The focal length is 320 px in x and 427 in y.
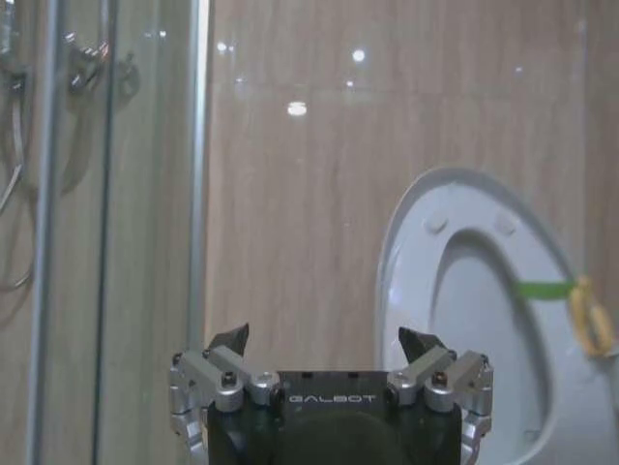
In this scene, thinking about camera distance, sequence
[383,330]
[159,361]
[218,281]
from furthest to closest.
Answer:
1. [218,281]
2. [159,361]
3. [383,330]

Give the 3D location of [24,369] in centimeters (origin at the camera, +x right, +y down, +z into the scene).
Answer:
(-72.3, 25.2, 79.9)

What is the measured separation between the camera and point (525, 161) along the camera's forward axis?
86.3 cm

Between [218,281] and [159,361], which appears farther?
[218,281]

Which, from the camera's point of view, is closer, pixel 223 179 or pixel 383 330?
pixel 383 330

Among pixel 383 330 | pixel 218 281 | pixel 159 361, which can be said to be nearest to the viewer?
pixel 383 330

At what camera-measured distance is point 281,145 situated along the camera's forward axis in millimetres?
854

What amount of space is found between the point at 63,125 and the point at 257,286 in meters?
0.49

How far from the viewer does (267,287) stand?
81.3cm

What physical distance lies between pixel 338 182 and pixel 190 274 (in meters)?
0.42

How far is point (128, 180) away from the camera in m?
0.51

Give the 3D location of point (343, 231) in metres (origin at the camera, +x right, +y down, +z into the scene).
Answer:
(0.091, -0.012, 0.838)

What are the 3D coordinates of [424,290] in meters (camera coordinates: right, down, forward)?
(0.201, 0.070, 0.548)

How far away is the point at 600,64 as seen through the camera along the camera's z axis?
2.757ft

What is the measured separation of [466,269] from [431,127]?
1.282 ft

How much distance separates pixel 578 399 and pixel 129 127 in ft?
2.56

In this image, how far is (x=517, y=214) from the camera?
0.60 m

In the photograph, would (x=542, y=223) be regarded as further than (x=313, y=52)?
No

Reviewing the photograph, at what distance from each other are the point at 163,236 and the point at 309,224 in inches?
13.90

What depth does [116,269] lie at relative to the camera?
47.5 cm

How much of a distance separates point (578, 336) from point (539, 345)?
7.3 cm

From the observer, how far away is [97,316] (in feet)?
1.41

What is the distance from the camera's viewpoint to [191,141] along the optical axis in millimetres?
781
